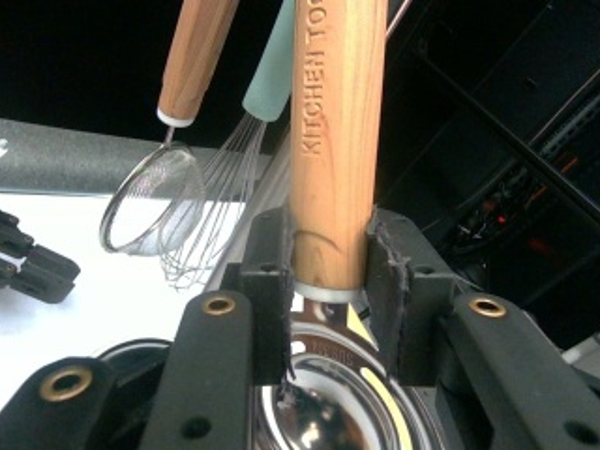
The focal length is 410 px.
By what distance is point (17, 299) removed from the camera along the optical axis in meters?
0.365

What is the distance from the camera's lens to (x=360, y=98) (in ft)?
0.330

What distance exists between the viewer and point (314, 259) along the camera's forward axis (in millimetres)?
104

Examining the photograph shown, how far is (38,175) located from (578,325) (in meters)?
2.121

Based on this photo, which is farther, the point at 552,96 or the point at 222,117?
the point at 222,117

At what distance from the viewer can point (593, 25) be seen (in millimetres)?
1134

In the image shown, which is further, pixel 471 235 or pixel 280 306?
pixel 471 235

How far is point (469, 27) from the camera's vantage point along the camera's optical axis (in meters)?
1.370

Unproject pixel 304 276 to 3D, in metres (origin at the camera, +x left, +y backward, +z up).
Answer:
(-0.001, -0.106, -0.013)

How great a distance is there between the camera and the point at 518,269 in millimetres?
1730

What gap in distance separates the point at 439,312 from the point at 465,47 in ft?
5.075

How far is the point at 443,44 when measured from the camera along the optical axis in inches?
56.52

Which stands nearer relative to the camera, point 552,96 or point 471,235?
point 552,96

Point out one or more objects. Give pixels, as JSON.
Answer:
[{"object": "strainer", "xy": [147, 210]}, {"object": "whisk", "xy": [212, 214]}]

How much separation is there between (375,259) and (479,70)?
4.939 feet

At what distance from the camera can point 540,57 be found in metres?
1.236

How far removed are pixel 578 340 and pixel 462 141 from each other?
3.437 feet

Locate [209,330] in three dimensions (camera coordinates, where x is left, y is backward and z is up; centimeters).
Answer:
(1.5, -6.5, -1.7)
